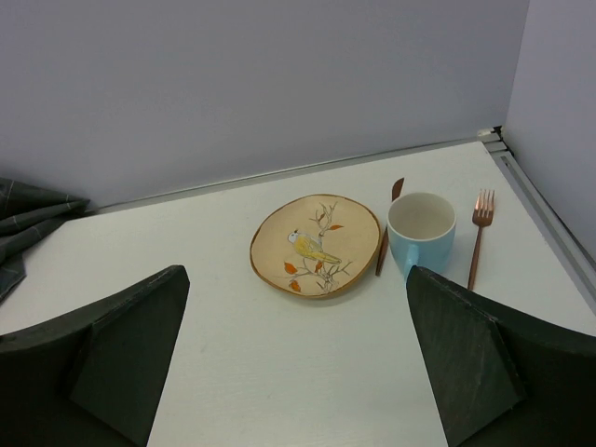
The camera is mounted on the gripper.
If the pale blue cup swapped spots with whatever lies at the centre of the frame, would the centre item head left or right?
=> Right
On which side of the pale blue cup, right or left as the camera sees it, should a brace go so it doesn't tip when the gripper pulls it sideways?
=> Left
